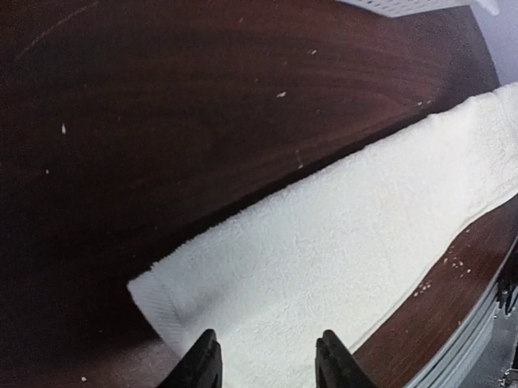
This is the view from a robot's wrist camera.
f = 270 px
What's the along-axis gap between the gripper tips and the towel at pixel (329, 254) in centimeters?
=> 7.4 centimeters
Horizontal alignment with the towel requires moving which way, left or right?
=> right
